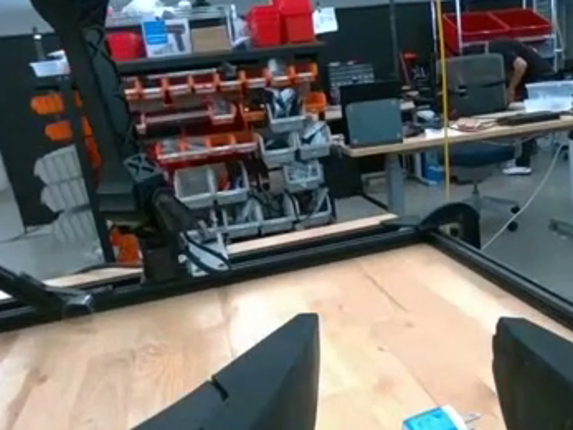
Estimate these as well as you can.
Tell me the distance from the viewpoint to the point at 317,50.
Somewhere near 7.8 ft.
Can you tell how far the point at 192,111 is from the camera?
7.9 ft.
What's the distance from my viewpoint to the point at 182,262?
2.4 ft from the camera.
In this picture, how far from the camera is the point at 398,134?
About 7.8 ft from the camera.
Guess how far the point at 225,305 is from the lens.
The depth is 2.1 ft.
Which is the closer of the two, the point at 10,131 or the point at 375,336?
The point at 375,336 is closer.
